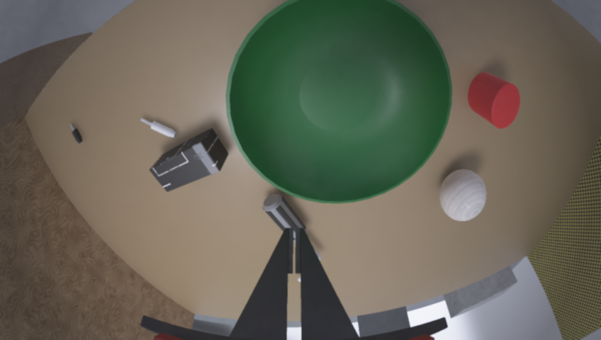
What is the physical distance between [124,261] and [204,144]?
555 millimetres

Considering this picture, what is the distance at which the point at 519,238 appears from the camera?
0.39 metres

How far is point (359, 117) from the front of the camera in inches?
7.75

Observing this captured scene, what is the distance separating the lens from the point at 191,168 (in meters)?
0.20

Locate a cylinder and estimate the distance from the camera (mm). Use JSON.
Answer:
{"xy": [494, 99], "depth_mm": 138}

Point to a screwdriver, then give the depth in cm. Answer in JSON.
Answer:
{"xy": [283, 214], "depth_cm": 24.5}

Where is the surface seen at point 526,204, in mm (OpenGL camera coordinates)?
(531, -81, -297)

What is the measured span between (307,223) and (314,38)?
22.9 cm

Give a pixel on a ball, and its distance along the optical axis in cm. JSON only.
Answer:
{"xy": [463, 195], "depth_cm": 19.6}

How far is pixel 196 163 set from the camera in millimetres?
193

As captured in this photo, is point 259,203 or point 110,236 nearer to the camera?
point 259,203

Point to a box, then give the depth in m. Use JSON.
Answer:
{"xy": [190, 161], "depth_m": 0.191}

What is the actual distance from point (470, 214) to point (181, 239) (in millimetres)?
440

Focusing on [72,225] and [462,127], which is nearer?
[462,127]

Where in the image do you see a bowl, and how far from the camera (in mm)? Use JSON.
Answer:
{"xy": [338, 98], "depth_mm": 186}

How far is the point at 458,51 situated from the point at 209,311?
91.1 centimetres

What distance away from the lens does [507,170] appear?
239 mm

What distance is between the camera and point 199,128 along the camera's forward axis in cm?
20.7

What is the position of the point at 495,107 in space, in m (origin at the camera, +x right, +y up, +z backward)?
(0.188, 0.061, -0.141)

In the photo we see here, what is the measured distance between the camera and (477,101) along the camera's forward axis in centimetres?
16.4

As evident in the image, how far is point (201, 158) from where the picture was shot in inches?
7.47

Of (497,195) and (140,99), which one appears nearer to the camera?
(140,99)

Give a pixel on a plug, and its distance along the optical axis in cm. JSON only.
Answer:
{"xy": [160, 128], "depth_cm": 19.6}
